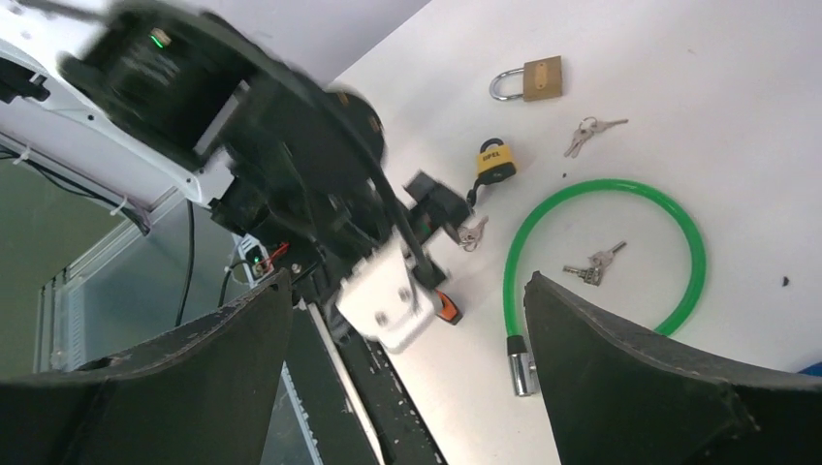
1. Which way, and how far, should the hand shift sideways to be centered on the yellow-black padlock located at 494,159?
Right by 10.3 centimeters.
2. Robot, how far forward along the tool axis is the yellow-black padlock located at 494,159 from your fingertips?
Approx. 31.8 centimeters.
